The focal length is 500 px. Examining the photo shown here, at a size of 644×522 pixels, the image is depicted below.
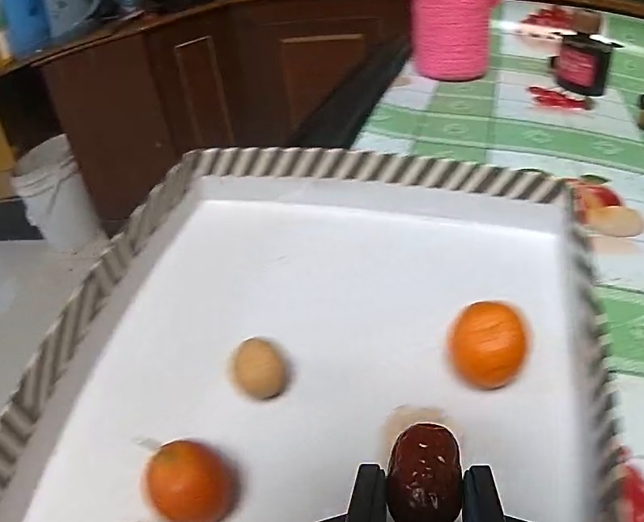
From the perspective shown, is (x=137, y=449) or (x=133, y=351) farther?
(x=133, y=351)

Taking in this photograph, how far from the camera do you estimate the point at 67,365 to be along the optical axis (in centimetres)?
20.2

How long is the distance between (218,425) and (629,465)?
17.0 centimetres

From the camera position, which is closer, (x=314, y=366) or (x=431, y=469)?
(x=431, y=469)

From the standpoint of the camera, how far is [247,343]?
0.643 ft

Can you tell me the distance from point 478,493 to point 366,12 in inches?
52.20

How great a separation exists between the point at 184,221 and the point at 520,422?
0.220 metres

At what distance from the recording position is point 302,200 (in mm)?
298

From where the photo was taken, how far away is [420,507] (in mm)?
101

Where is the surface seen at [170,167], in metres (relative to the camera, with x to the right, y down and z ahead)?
(-0.474, -0.301, 1.491)

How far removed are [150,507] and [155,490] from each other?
29mm

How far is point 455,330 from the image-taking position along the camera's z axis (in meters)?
0.186

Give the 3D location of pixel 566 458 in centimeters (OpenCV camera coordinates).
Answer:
(9.1, 7.2, 15.9)

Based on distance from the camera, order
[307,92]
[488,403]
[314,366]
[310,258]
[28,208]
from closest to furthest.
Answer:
1. [488,403]
2. [314,366]
3. [310,258]
4. [307,92]
5. [28,208]

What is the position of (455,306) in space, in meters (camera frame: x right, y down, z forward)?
(0.063, 0.021, 0.228)

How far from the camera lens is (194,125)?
1449mm

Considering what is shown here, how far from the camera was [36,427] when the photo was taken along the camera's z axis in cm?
17.9

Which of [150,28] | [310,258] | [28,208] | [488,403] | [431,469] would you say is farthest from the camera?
[28,208]

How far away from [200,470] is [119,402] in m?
0.076

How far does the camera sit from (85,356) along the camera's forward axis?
0.704ft

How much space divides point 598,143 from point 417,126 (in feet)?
0.498

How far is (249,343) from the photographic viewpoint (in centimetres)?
19.6

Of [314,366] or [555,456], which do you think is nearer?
[555,456]
